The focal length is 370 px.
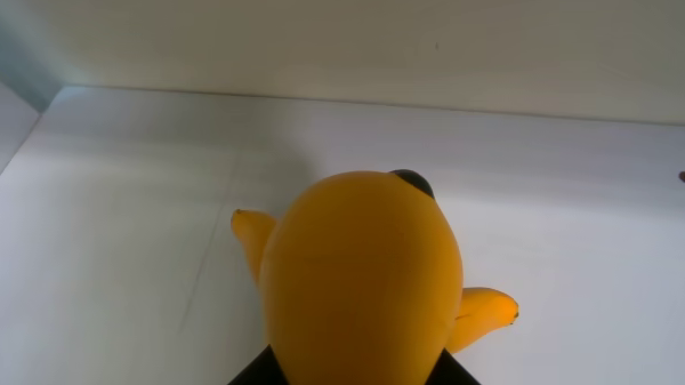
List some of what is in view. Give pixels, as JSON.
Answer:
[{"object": "orange toy", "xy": [363, 286]}]

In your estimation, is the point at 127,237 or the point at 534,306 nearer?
the point at 534,306

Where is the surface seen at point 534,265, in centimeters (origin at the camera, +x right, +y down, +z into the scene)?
(9.2, 3.5, 17.9)

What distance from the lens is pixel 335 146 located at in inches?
8.75

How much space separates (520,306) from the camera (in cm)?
17.1

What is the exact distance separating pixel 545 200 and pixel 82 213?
262 millimetres

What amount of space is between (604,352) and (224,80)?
0.249 m

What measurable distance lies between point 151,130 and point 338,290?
0.219m

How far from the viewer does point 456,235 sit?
0.189 meters

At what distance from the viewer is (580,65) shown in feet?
0.611

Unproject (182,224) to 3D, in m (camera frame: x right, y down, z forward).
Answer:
(-0.091, 0.018, 0.206)

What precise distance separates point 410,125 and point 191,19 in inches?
5.42

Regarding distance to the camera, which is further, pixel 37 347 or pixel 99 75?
pixel 99 75

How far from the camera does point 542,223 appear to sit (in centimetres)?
18.8

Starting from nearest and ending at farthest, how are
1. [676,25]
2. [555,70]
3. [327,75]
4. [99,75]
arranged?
[676,25]
[555,70]
[327,75]
[99,75]

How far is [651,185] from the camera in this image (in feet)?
0.632

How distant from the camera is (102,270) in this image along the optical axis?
0.647 ft

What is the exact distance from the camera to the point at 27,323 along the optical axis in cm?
18.6
